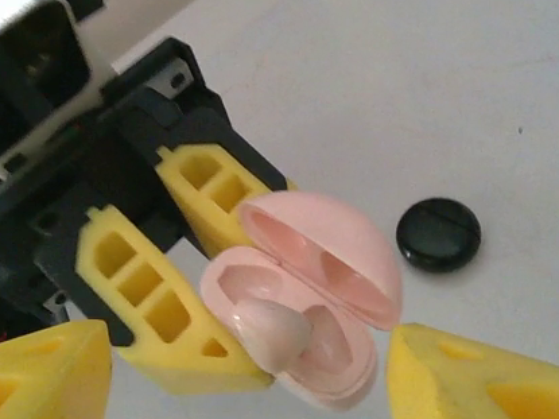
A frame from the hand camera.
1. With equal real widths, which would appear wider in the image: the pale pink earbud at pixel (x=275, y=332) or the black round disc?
The pale pink earbud.
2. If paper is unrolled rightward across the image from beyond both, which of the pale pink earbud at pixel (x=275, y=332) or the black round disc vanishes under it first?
The pale pink earbud.
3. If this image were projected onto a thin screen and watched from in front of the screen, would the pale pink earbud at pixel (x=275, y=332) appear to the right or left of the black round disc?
Left.
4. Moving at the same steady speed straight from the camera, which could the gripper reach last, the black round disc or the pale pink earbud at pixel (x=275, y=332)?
The black round disc.
